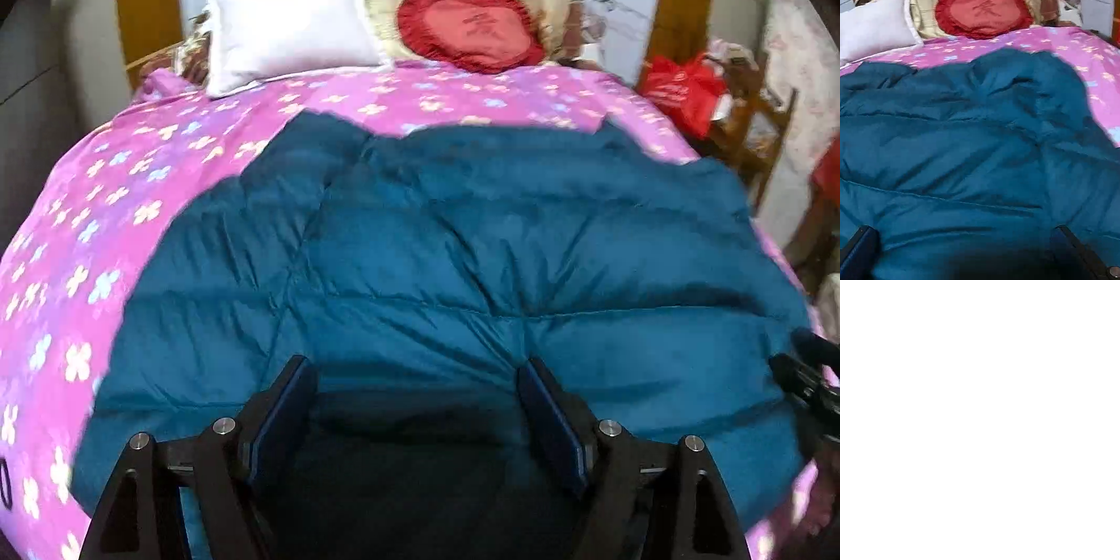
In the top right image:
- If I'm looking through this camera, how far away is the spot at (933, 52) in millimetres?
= 602
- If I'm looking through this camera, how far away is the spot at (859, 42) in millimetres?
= 683
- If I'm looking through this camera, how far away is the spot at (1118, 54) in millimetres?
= 603
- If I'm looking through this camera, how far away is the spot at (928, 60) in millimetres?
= 540
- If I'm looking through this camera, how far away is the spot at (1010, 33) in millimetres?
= 800
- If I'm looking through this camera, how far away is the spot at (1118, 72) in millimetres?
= 455
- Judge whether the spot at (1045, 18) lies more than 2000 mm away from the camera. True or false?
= false
